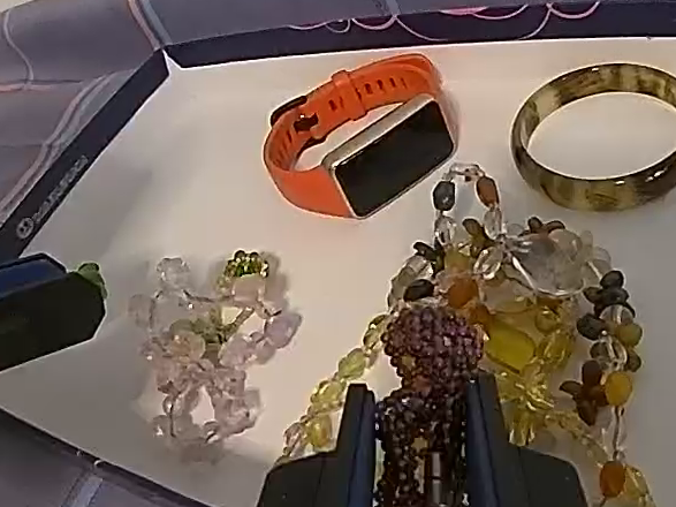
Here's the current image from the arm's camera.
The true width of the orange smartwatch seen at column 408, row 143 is 6.2 centimetres.
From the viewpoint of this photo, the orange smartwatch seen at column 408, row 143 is 22.1 centimetres away.
